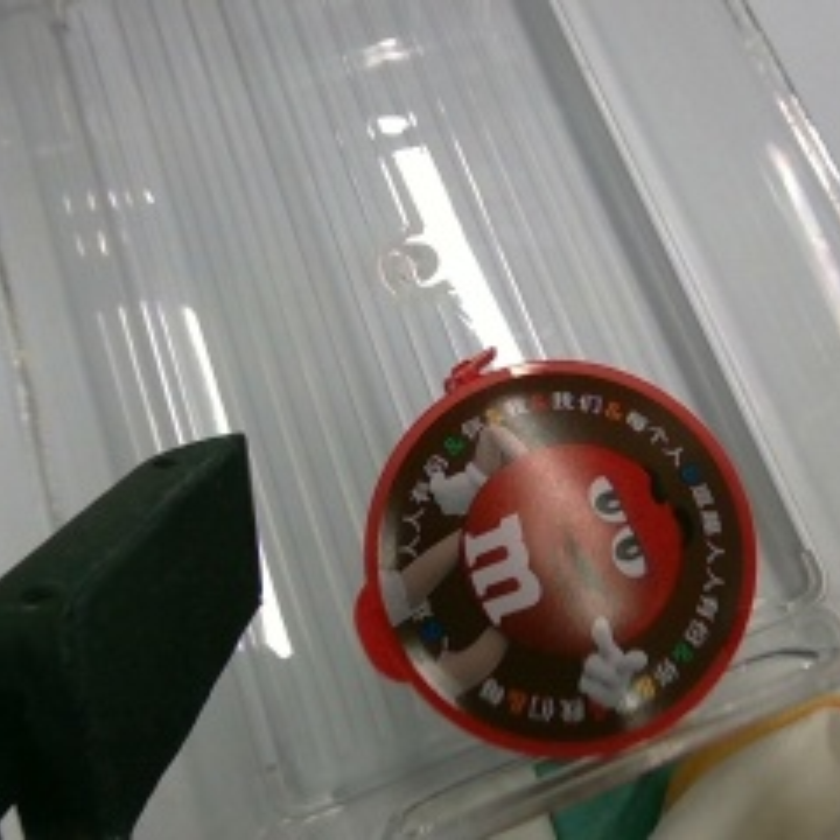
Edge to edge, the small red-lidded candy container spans 0.063m.
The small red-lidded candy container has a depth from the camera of 0.119m.
